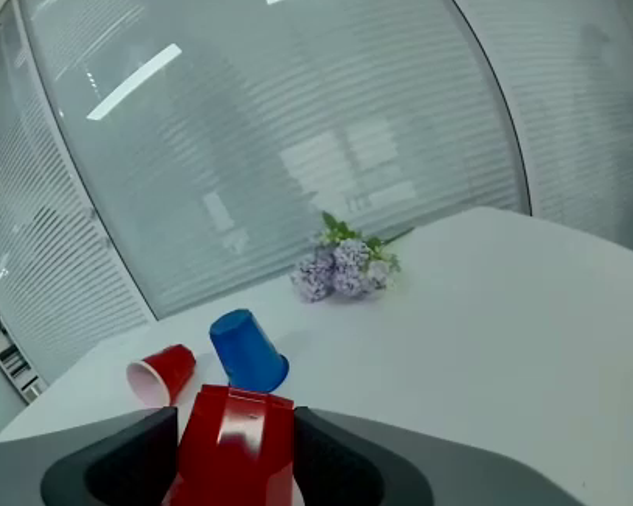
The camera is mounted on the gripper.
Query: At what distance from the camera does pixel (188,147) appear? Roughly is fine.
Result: Pixel (188,147) appears at a camera distance of 475 millimetres.
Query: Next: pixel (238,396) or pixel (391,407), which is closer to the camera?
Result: In the depth comparison of pixel (238,396) and pixel (391,407), the closer one is pixel (238,396).
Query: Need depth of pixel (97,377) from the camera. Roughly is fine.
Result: From the viewpoint of this photo, pixel (97,377) is 310 millimetres away.
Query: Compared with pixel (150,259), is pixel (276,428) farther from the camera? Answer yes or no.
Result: no
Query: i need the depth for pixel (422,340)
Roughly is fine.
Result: Pixel (422,340) sits 220 millimetres from the camera.
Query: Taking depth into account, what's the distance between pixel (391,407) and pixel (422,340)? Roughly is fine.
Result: Measured in 3D, the distance from pixel (391,407) to pixel (422,340) is 81 millimetres.
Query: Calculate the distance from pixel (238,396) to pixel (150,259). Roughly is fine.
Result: The Euclidean distance from pixel (238,396) to pixel (150,259) measures 612 millimetres.
